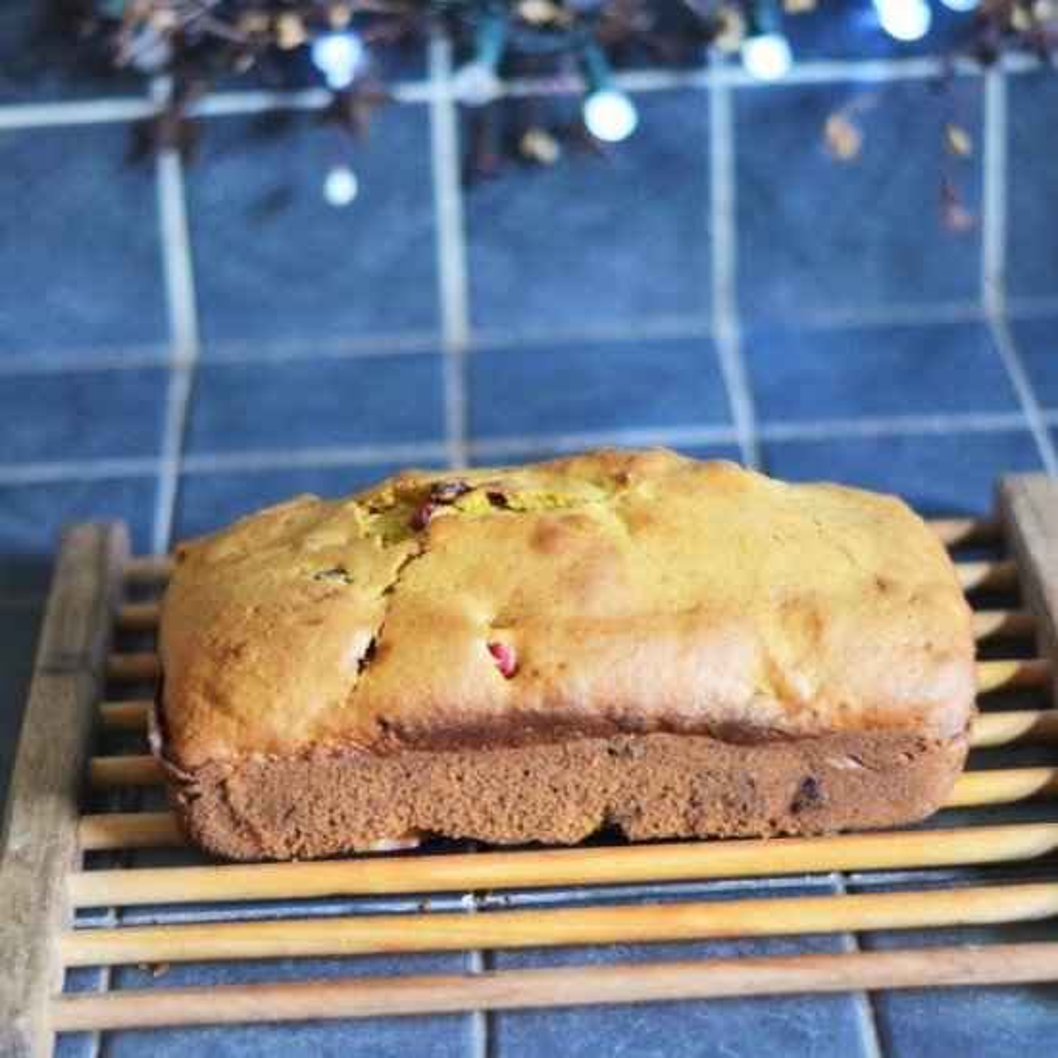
Query: How long is the loaf of bread at (562, 658), measured along its longest visible side?
Result: 8.7 in
Query: longest dimension the string light at (604, 100)
Result: 1.4 in
Query: teleop here, will the loaf of bread at (562, 658) fit between the pads at 2 in open?
Result: No
